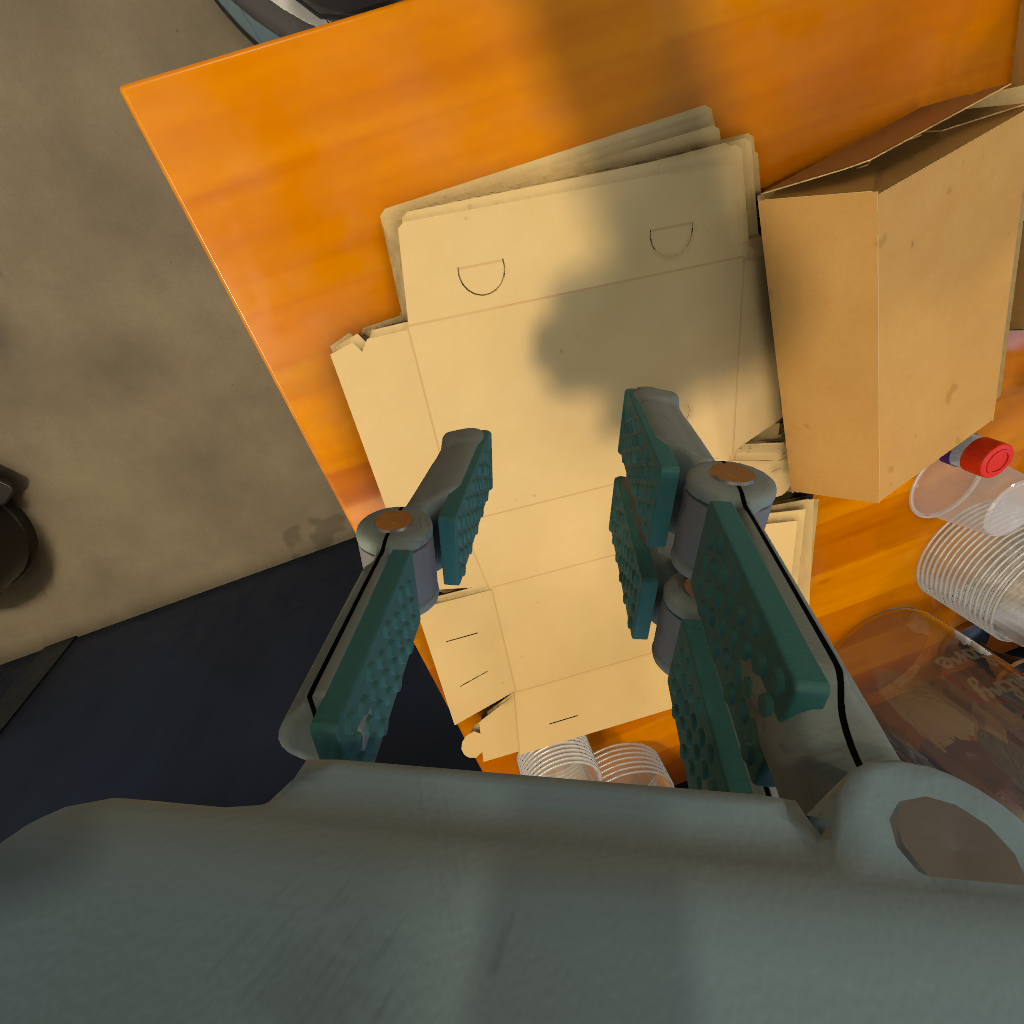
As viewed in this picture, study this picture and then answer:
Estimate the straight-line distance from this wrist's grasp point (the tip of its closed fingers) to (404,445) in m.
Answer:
0.148

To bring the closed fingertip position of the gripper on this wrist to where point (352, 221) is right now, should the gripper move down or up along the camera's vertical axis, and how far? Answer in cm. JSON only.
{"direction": "up", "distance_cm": 12.3}

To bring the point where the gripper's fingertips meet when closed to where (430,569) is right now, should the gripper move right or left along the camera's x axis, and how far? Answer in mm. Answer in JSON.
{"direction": "left", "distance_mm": 27}

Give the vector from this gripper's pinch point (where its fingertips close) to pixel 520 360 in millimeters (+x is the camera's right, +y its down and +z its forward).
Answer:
(-6, -71, 124)

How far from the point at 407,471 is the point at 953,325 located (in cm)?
27.9

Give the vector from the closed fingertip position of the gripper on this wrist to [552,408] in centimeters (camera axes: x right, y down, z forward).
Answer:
(1.1, -5.0, 13.9)

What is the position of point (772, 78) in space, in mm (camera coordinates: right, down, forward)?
(120, -200, 231)

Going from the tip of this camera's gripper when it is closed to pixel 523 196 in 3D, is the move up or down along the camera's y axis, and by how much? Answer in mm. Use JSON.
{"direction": "up", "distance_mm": 134}

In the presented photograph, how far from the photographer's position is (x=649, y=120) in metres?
0.228

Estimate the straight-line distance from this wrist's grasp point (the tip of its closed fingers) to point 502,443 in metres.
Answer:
0.146

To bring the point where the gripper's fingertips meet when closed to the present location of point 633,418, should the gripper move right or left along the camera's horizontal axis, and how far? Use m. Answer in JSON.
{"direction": "right", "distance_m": 0.019}

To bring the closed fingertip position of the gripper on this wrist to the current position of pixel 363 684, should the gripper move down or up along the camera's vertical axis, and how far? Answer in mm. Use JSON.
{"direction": "down", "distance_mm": 29}

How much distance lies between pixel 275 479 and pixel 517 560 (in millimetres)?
866

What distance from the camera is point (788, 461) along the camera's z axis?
305mm

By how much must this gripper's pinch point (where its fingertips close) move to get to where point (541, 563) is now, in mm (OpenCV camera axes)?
(8, 38, 183)

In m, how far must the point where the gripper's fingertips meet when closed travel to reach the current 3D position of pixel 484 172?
0.175

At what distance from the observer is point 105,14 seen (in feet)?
2.231

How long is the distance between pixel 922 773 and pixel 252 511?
3.776ft

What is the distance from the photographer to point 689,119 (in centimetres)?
23.0

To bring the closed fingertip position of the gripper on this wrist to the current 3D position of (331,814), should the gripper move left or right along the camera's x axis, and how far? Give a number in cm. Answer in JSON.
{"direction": "left", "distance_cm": 2.5}
